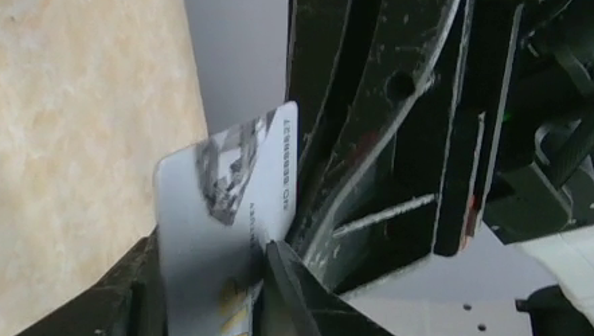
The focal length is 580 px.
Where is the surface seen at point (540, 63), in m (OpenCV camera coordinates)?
(0.105, -0.045, 0.272)

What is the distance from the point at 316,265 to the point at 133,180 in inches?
16.37

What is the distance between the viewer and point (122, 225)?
52.3 cm

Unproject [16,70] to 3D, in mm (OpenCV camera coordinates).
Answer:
(-192, -67, 377)

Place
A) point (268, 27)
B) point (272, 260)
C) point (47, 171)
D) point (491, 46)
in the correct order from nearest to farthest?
point (272, 260)
point (491, 46)
point (47, 171)
point (268, 27)

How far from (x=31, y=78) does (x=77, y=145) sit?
74 mm

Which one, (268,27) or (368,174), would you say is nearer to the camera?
(368,174)

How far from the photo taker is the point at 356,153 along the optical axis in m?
0.167

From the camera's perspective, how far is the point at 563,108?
0.273 m

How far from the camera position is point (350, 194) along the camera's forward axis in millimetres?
174

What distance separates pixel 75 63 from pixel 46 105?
0.055 metres

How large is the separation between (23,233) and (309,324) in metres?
0.349

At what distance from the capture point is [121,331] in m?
0.086

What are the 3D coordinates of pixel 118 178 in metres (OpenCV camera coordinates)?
(-0.164, 0.009, 0.516)

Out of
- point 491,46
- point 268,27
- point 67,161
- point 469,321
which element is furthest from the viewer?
point 268,27

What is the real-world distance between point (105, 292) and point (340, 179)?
0.080 metres

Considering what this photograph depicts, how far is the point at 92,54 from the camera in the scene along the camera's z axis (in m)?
0.474

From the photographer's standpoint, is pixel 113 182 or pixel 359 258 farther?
pixel 113 182

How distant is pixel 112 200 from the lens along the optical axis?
50.4 centimetres

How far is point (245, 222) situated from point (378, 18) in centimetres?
8.4

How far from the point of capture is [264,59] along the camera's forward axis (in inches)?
29.68

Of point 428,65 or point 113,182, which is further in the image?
point 113,182

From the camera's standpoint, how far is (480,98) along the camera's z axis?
20.3cm
